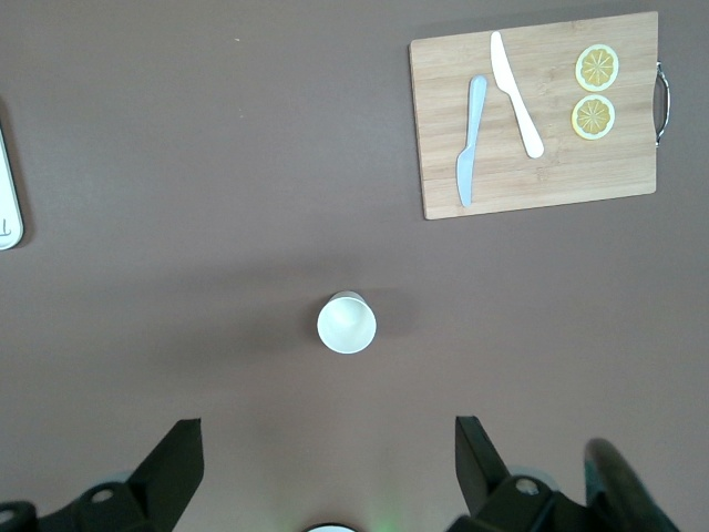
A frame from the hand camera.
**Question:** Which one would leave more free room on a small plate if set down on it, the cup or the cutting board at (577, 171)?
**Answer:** the cup

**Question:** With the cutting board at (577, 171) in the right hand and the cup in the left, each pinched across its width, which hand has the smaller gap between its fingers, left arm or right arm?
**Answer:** left arm

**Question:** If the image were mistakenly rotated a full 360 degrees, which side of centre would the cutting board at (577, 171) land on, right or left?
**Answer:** right

